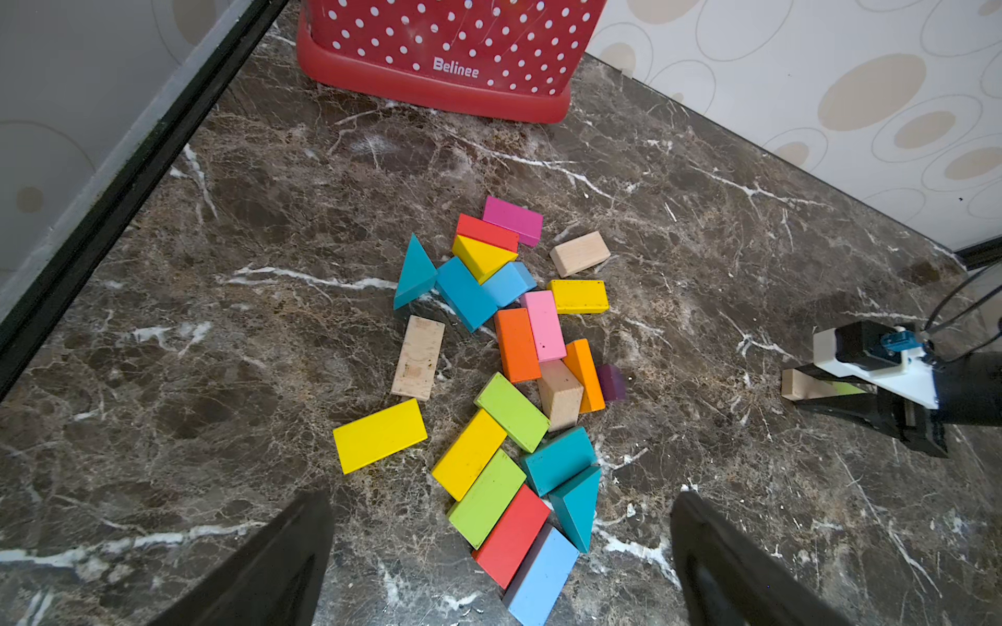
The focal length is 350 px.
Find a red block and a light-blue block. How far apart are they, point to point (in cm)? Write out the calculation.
Red block: pixel (506, 546), depth ≈ 25.6 cm
Light-blue block: pixel (534, 590), depth ≈ 25.3 cm
Gap across the image ≈ 3.5 cm
Depth gap = 25.6 - 25.3 = 0.3 cm
Total distance = √(gap across the image² + depth gap²) = √(3.5² + 0.3²) = 3.5 cm
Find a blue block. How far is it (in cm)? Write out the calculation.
Pixel: (461, 290)
Opposite edges: (442, 265), (485, 321)
Apparent size = √((485 - 442)² + (321 - 265)²) = 71 px
True size ≈ 6.0 cm
Depth = focal length × true size / apparent size = 350 × 6.0 / 71 = 29.6 cm
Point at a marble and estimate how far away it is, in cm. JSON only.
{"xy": [224, 342], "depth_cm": 25.4}
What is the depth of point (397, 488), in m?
0.259
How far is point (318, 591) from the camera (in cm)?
8.9
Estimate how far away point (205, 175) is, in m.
0.285
